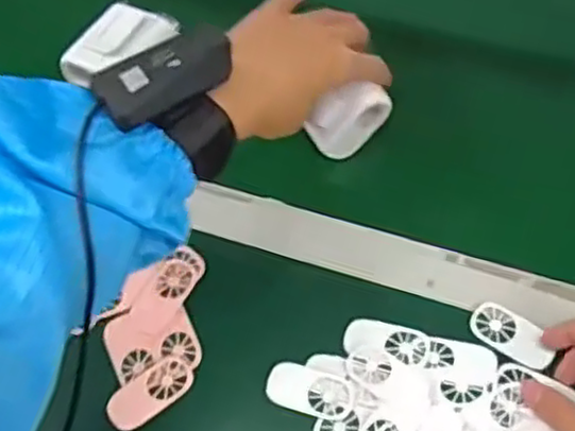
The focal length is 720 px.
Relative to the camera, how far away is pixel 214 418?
0.484 meters

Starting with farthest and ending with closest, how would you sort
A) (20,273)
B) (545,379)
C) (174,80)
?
(545,379) > (174,80) > (20,273)

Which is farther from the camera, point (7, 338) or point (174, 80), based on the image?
point (174, 80)

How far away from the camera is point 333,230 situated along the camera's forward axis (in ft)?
1.749

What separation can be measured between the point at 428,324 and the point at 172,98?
0.795 feet

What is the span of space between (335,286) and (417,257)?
66mm

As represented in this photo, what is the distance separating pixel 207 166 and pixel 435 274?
0.196 meters

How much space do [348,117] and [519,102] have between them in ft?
0.689

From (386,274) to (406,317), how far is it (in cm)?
3.5

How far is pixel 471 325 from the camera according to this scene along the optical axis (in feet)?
1.615

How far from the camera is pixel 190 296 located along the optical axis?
52.2 cm

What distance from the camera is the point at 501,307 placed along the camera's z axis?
1.619ft

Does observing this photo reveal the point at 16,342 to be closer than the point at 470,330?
Yes

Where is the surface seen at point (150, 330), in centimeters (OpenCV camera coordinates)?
(-9.6, 8.1, 51.2)

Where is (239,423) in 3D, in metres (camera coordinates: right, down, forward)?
(-0.031, 0.137, 0.479)

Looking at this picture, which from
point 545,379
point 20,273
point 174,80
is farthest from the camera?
point 545,379

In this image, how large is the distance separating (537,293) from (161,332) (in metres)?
0.266

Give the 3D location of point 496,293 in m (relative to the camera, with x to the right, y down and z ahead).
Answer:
(0.148, 0.055, 0.500)

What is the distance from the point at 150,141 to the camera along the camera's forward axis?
384 mm

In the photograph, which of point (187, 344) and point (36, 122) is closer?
point (36, 122)

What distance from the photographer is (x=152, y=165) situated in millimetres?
380

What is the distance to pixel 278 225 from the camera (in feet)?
1.748

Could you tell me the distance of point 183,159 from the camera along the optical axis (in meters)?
0.392
